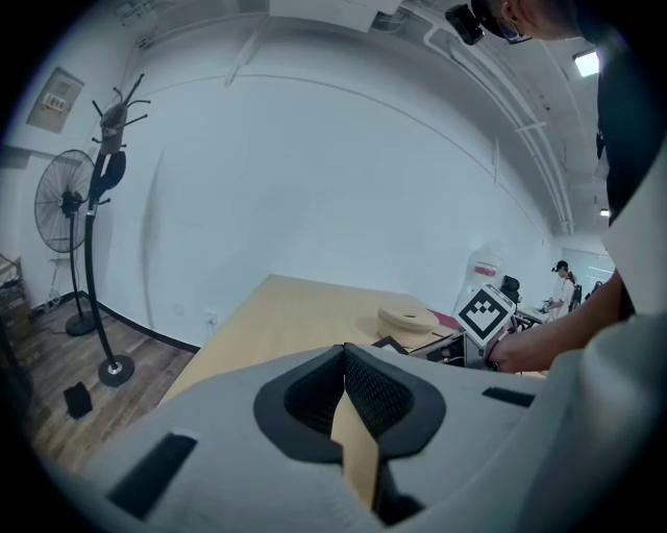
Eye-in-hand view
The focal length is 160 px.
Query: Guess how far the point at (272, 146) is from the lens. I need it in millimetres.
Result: 765
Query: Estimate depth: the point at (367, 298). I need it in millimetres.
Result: 844
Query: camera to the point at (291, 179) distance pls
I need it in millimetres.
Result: 830
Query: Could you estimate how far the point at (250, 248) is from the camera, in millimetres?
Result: 858
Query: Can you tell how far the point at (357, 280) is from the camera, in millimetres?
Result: 1016
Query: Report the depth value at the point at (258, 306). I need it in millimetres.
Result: 501
